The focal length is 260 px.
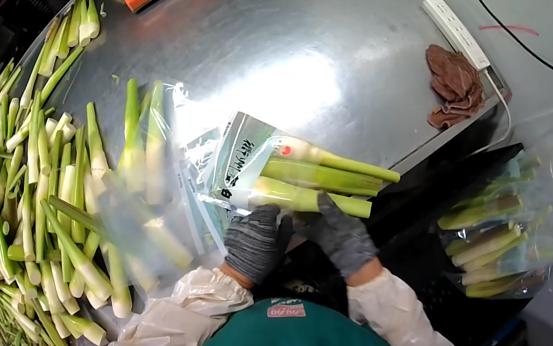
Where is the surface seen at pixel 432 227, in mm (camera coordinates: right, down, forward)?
(430, 145, 617)

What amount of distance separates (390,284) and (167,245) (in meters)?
0.37

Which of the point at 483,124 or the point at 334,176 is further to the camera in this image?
the point at 483,124

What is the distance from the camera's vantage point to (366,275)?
31.3 centimetres

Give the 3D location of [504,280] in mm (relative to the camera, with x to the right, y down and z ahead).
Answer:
(571, 260, 428)

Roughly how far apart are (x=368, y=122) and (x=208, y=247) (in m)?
0.37

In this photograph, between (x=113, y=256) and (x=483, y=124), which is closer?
(x=113, y=256)

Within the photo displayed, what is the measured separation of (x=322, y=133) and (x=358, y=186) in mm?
122

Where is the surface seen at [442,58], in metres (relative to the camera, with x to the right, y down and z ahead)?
(0.337, -0.251, 0.428)

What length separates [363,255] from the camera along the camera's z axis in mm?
314

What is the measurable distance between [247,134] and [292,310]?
270 millimetres

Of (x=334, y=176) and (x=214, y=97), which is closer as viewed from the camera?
(x=334, y=176)

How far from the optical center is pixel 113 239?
40.9cm

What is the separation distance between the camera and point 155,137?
455 mm

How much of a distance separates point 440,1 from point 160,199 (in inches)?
29.22

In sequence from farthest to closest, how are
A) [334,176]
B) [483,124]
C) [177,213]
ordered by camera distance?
[483,124] > [177,213] > [334,176]

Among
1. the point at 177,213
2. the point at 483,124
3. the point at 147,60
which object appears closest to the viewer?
the point at 177,213

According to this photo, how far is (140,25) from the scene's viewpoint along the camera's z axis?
52.5 centimetres

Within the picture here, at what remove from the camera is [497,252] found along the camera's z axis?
17.56 inches

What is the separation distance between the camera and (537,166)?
0.37 meters

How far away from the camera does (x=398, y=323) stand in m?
0.27

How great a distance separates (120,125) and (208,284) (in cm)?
40.0

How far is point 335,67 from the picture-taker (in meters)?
0.46
